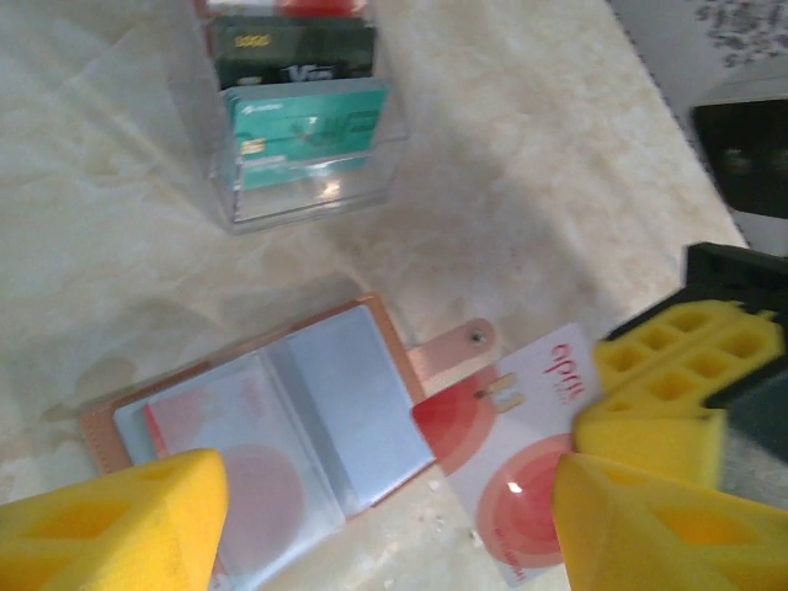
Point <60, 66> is 0.0 cm above the table.
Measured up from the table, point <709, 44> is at 3.4 cm.
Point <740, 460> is 17.1 cm above the table.
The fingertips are 15.9 cm off the table.
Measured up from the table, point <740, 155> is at 18.5 cm.
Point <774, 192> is 18.7 cm above the table.
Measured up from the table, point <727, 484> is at 16.7 cm.
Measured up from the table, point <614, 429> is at 15.1 cm.
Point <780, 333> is 18.3 cm above the table.
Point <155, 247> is 0.0 cm above the table.
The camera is 24.7 cm above the table.
